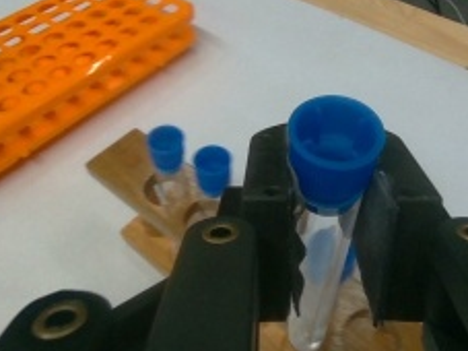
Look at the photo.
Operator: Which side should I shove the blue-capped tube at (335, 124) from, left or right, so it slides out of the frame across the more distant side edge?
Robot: Right.
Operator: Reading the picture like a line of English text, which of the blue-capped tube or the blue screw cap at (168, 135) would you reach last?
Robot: The blue-capped tube.
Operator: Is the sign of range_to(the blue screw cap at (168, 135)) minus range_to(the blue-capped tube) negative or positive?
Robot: Positive.
